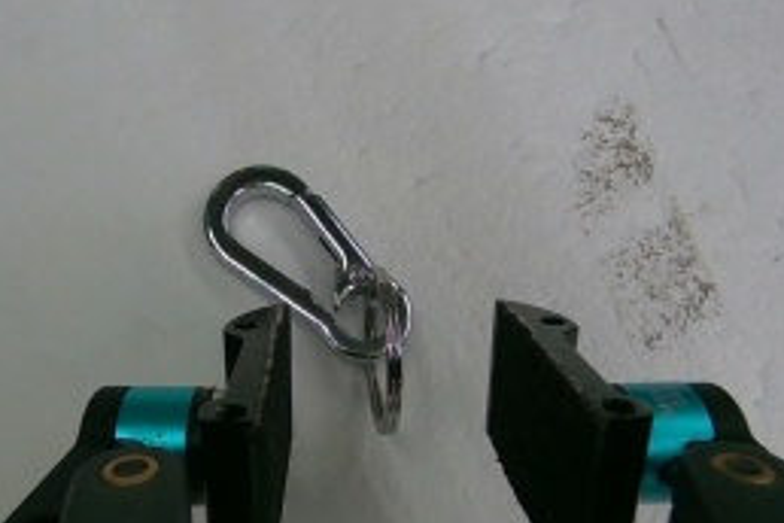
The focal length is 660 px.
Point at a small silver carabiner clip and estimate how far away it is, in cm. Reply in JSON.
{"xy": [363, 281], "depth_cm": 13.5}
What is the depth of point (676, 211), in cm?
14.4
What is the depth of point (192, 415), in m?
0.08
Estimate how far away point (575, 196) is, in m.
0.14
